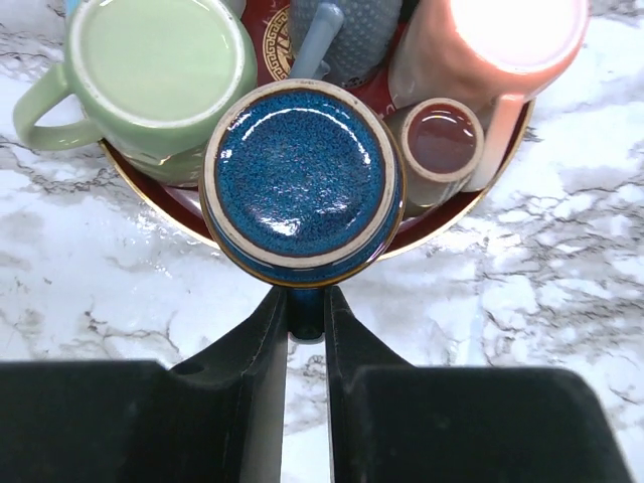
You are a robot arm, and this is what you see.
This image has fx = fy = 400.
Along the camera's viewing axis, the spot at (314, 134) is 10.3 centimeters out.
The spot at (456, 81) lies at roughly 20.4 centimeters from the camera.
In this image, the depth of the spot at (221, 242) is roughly 10.6 centimeters.
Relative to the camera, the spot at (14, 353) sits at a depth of 25.3 centimeters.
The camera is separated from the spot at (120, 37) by 16.7 centimeters.
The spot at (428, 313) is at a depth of 27.9 centimeters.
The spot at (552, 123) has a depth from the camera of 29.1 centimeters.
